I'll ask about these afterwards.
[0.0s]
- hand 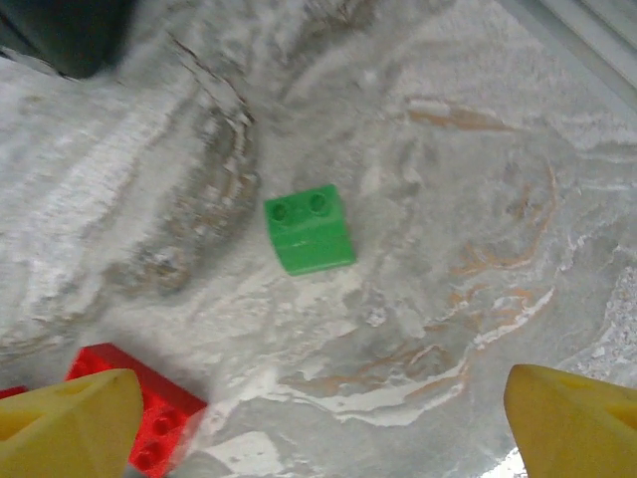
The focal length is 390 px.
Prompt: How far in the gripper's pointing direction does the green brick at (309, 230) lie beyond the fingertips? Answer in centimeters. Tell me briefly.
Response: Approximately 7.7 cm.

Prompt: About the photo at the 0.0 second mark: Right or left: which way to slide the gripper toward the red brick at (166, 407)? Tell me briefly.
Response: left

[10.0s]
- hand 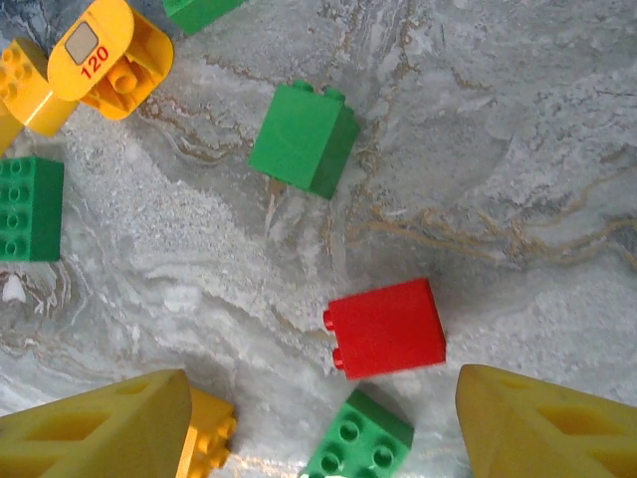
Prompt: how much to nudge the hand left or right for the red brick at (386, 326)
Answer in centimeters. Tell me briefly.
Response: 2.4 cm to the right, roughly.

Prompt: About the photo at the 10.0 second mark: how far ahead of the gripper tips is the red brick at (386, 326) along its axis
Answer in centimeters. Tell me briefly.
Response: Approx. 4.9 cm.

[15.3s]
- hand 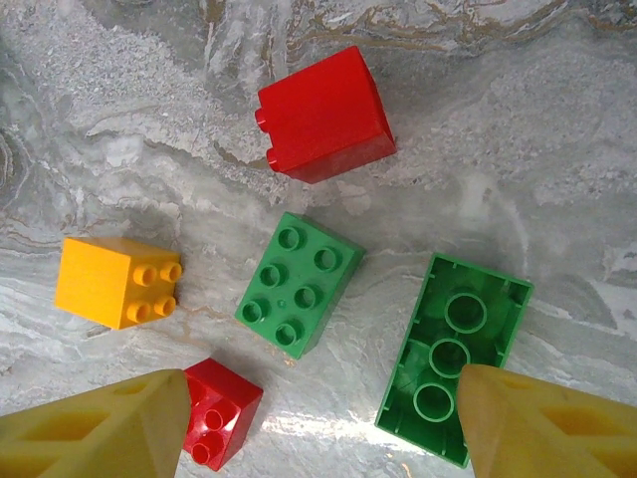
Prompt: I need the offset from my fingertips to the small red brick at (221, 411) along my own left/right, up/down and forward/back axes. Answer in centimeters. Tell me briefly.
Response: Looks like 4.0 cm to the left, 5.6 cm down and 4.1 cm forward.

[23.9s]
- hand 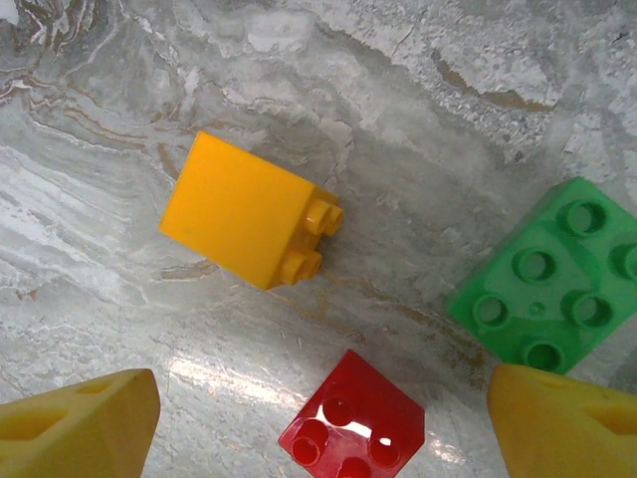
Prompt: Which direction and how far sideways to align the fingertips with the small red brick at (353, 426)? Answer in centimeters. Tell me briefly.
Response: That's 0.9 cm to the right.

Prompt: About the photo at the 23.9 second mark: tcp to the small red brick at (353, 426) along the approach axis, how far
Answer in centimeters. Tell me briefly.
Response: 0.8 cm from the fingertips.

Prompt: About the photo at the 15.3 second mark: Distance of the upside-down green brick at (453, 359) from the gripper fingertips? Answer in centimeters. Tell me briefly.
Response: Roughly 6.0 cm.

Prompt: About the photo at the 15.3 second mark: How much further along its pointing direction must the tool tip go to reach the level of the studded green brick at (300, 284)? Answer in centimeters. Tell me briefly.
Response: Close to 5.6 cm.

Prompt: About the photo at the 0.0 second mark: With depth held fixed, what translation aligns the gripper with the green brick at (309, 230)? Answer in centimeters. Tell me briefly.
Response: 0.5 cm to the left and 0.7 cm up, then it's aligned.

